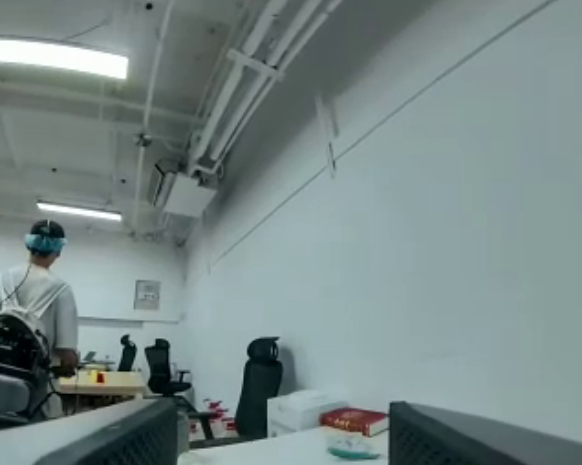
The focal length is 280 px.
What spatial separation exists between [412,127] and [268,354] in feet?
4.828

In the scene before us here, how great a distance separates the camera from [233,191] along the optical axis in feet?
10.744

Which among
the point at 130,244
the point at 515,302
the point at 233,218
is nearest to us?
the point at 515,302

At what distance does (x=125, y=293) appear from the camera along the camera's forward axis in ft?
14.859

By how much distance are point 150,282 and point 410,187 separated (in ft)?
16.328

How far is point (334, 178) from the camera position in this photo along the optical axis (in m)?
1.639

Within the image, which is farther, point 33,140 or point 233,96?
point 33,140

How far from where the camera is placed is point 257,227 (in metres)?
2.496

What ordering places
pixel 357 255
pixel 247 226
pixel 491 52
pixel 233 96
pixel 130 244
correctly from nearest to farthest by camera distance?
pixel 491 52 → pixel 357 255 → pixel 233 96 → pixel 247 226 → pixel 130 244

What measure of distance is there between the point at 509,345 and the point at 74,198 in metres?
5.412

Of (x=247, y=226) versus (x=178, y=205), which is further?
(x=178, y=205)

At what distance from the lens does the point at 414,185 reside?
3.731 ft

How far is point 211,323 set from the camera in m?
3.317

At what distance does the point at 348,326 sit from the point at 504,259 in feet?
2.549

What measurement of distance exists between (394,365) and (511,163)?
877 millimetres

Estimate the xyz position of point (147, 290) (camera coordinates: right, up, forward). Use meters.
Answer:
(-2.699, -1.041, 4.753)

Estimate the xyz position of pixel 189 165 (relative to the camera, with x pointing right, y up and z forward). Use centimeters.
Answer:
(-106.3, 72.2, 282.5)

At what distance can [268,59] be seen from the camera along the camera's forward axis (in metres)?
1.624

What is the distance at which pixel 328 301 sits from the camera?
4.890 feet

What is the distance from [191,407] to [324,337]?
3548mm

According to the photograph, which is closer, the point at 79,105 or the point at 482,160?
the point at 482,160

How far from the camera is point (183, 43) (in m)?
2.211

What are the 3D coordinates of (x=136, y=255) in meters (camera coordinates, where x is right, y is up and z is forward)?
(-2.939, -0.386, 4.839)
